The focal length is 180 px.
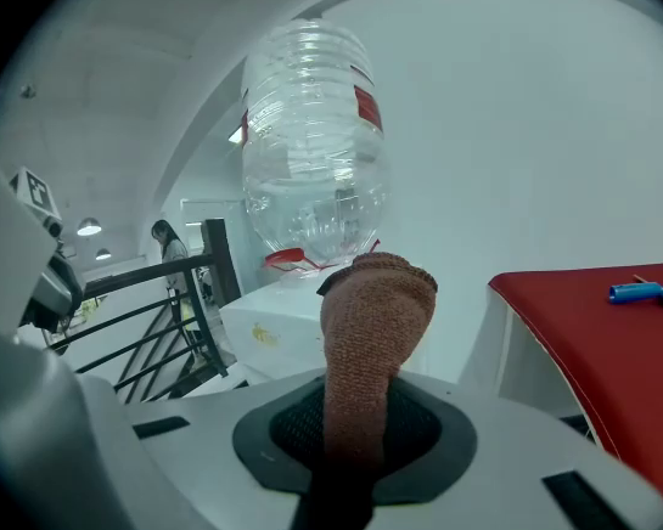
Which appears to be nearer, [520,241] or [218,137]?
[520,241]

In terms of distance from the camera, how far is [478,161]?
1.231 ft

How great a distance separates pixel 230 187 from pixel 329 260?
437.3 centimetres

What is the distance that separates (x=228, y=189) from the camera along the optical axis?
3.639 meters

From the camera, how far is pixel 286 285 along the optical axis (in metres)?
0.273

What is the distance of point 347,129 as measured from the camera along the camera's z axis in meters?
0.200

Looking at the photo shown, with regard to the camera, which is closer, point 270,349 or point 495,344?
point 270,349

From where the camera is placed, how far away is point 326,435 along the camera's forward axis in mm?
67

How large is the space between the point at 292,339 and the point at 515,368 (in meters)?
0.659

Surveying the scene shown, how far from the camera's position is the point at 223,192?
358.1 centimetres

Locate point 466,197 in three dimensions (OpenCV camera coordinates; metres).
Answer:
(0.365, -0.196, 0.413)

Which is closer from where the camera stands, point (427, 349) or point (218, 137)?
point (427, 349)

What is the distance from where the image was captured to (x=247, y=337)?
233 mm

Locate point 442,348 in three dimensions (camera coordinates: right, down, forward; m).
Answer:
(0.366, 0.279, 0.507)

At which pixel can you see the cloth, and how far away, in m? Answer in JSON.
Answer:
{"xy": [376, 319], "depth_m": 0.072}

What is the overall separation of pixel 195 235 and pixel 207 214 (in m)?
0.499

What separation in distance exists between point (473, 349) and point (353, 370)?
0.627 meters

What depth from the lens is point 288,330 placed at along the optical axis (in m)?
0.173
